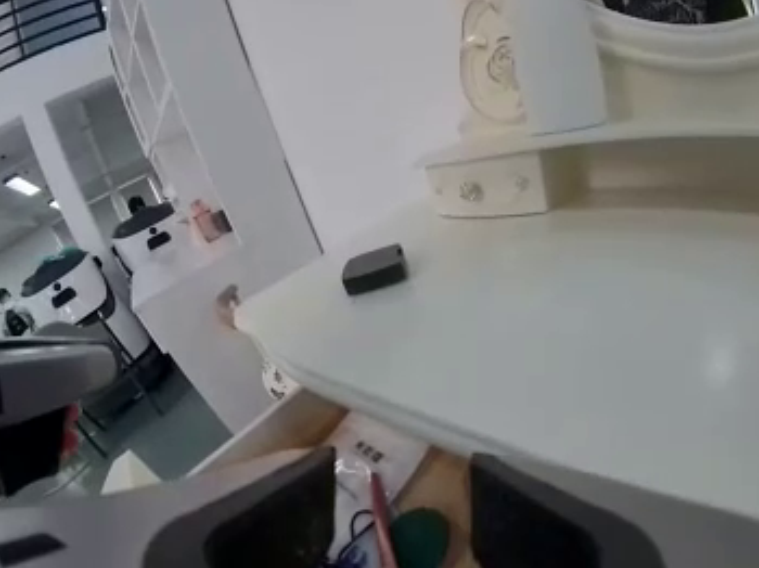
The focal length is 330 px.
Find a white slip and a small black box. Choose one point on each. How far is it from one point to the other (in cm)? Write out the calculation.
White slip: pixel (376, 454), depth ≈ 30.6 cm
Small black box: pixel (376, 267), depth ≈ 31.8 cm
Difference across the image ≈ 18.5 cm
Depth difference = 31.8 - 30.6 = 1.2 cm
Distance = √(difference across the image² + depth difference²) = √(18.5² + 1.2²) = 18.5 cm
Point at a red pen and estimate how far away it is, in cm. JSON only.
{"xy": [380, 521], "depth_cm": 24.2}
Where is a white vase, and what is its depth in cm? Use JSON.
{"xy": [541, 24], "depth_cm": 26.3}
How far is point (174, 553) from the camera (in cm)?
4.1
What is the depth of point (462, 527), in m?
0.227
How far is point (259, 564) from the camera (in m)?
0.061
